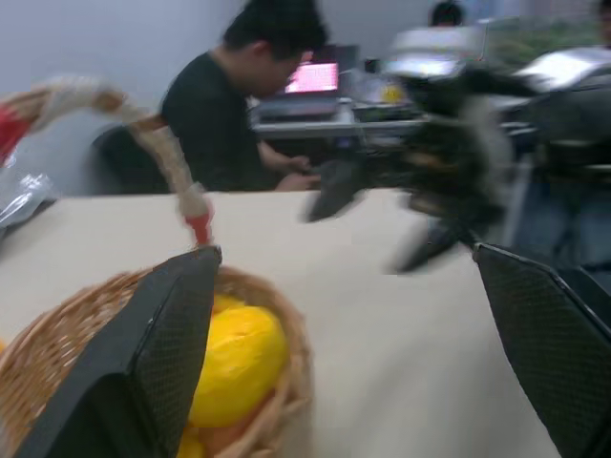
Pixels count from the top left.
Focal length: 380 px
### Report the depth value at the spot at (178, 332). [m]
0.070 meters.

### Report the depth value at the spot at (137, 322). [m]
0.063 meters.

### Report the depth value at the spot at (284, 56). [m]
0.898 meters.

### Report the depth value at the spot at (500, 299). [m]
0.089 meters.

